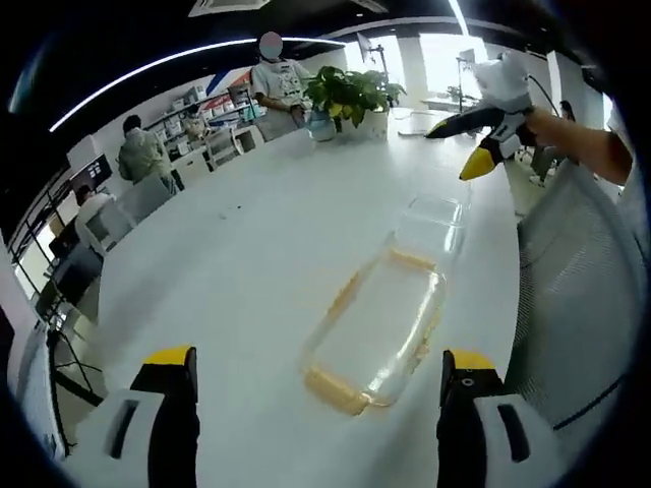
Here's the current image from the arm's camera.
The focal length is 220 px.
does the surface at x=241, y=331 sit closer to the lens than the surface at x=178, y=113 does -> Yes.
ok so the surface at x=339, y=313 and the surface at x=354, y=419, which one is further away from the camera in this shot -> surface at x=339, y=313
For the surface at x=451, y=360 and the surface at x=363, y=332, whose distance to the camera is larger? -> surface at x=363, y=332
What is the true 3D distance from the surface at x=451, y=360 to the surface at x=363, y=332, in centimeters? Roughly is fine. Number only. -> 14
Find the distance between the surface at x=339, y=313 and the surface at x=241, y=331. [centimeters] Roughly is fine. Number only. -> 13
